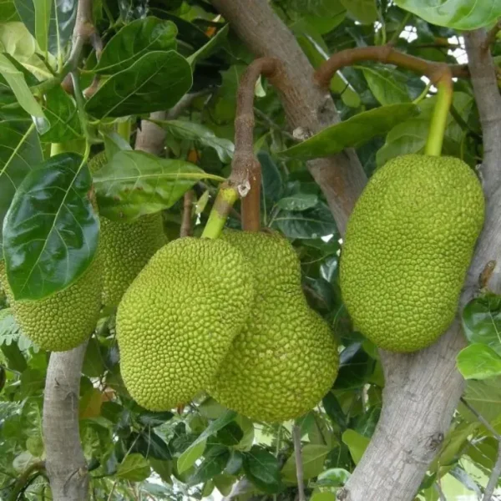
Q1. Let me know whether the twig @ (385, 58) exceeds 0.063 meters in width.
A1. No

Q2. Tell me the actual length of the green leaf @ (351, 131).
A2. Probably 0.21 meters.

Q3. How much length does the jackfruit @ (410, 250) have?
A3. Roughly 0.28 meters at its longest.

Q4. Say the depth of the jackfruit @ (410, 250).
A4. I'd say 1.55 meters.

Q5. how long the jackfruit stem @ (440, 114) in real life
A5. close to 0.13 meters

